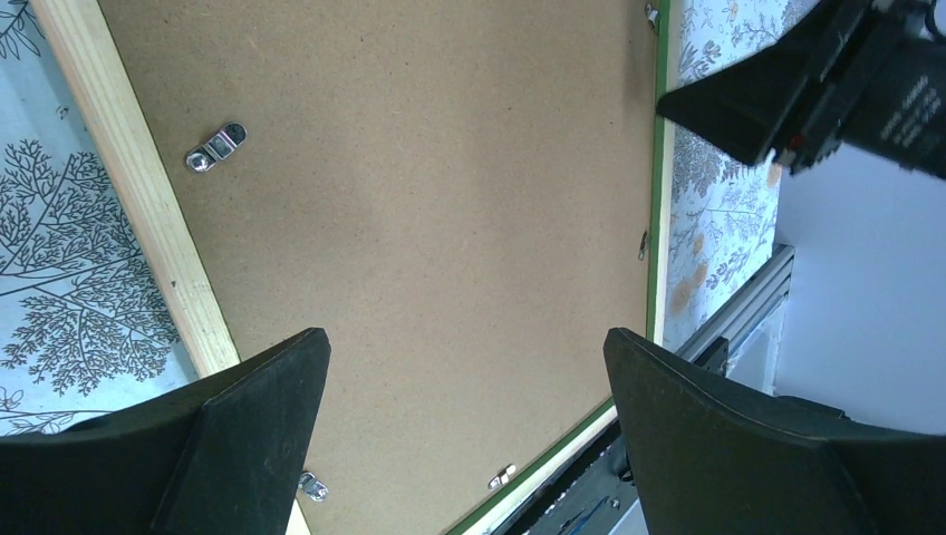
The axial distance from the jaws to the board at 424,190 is 10 centimeters.
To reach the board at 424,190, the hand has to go left.
